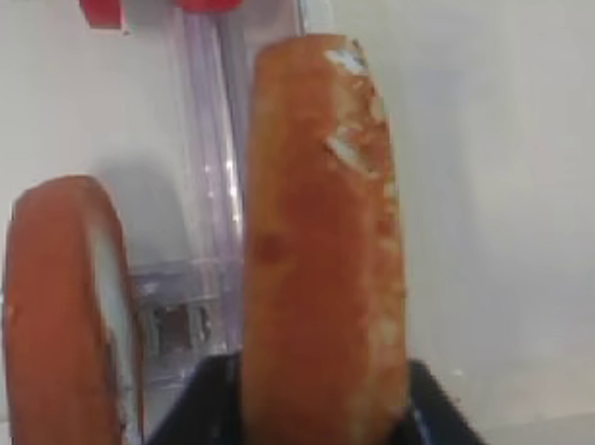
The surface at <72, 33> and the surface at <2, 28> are 19 mm apart.
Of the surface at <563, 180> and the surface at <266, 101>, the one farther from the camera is the surface at <563, 180>.
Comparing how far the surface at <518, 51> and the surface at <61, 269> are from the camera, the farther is the surface at <518, 51>.
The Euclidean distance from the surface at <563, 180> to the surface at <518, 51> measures 40 mm.
